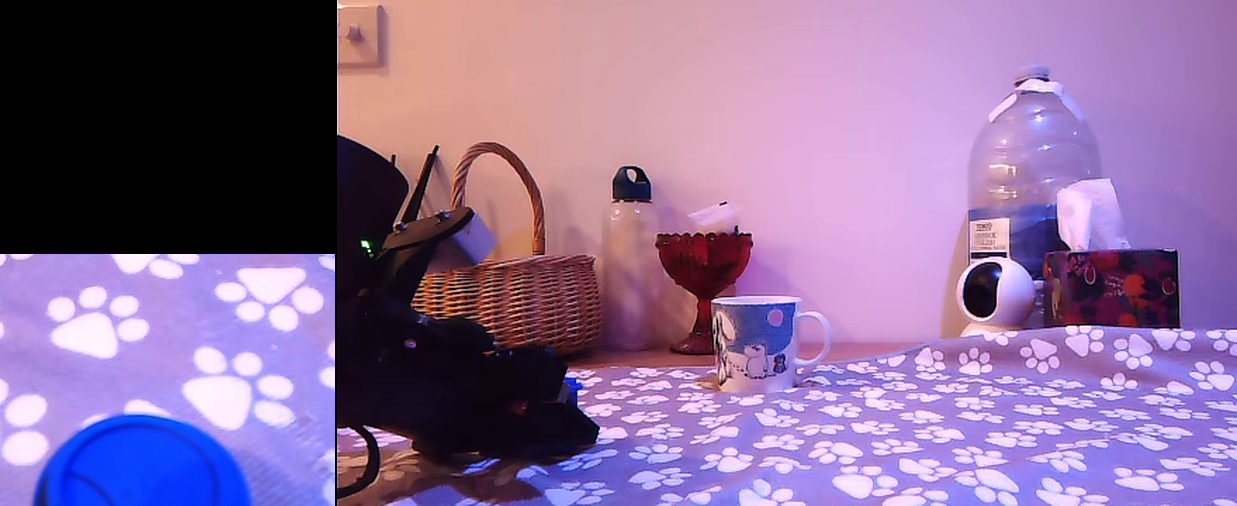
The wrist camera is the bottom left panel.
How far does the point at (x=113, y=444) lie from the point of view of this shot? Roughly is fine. 0.09 m
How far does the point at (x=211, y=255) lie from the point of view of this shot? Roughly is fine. 0.21 m
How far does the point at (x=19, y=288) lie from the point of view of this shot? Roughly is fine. 0.18 m
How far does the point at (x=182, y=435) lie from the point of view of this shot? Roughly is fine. 0.09 m
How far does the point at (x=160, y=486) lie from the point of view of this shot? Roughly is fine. 0.09 m
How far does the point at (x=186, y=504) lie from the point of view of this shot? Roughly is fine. 0.09 m
